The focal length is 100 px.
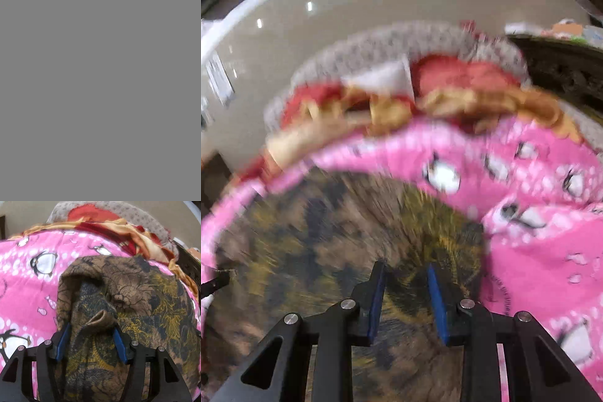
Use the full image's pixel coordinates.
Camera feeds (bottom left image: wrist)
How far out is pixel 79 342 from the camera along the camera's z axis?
8.7 cm

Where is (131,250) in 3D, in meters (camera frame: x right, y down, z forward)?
(0.080, -0.125, 0.203)

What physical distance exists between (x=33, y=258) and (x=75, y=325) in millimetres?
138

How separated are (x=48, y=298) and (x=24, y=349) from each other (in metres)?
0.077

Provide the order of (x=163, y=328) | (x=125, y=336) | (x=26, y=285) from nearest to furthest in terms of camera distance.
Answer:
(x=125, y=336) < (x=26, y=285) < (x=163, y=328)

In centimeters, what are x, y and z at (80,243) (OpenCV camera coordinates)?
(-3.7, -11.7, 16.2)

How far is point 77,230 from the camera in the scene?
0.608ft

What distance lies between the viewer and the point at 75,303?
0.350 feet

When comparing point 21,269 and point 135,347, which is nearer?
point 135,347

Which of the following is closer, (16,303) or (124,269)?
(16,303)

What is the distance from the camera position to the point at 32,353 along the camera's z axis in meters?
0.059

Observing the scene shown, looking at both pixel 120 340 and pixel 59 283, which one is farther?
pixel 59 283

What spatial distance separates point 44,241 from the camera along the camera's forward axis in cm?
14.1

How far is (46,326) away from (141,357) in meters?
0.106

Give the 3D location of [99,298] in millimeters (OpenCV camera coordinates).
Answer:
(-1, -3, 107)

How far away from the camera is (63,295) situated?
0.105 meters

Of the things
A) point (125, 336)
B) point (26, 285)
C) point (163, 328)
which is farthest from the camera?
point (163, 328)

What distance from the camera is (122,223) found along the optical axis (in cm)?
31.1

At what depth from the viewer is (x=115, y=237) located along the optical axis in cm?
21.1

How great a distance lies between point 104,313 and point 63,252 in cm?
12.7

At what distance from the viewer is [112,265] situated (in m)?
0.131

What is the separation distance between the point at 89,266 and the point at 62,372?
127 mm

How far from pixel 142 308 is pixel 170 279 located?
0.124m
